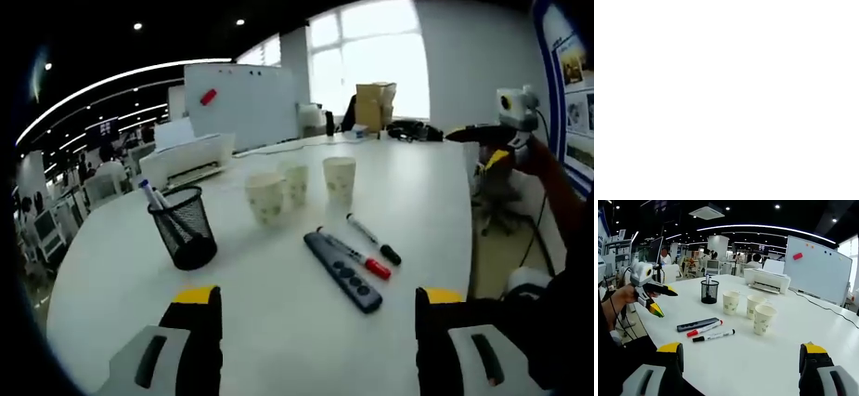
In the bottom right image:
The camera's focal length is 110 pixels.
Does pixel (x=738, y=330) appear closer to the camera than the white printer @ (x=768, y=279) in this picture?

yes

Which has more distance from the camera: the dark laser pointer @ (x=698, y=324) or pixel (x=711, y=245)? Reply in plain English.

Out of pixel (x=711, y=245) and the dark laser pointer @ (x=698, y=324), the one further from the camera is pixel (x=711, y=245).

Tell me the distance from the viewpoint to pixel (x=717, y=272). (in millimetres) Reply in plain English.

Along the camera's viewing axis, pixel (x=717, y=272) is 3396 mm out.

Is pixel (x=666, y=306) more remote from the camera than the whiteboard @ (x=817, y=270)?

no

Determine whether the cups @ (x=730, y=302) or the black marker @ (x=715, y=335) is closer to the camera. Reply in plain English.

Comparing how far the cups @ (x=730, y=302) and the black marker @ (x=715, y=335) are from the camera, the nearer is the black marker.

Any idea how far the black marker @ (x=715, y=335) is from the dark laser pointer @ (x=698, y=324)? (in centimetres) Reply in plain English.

Going straight from the black marker @ (x=715, y=335) to the dark laser pointer @ (x=698, y=324) covers 7.4 cm.

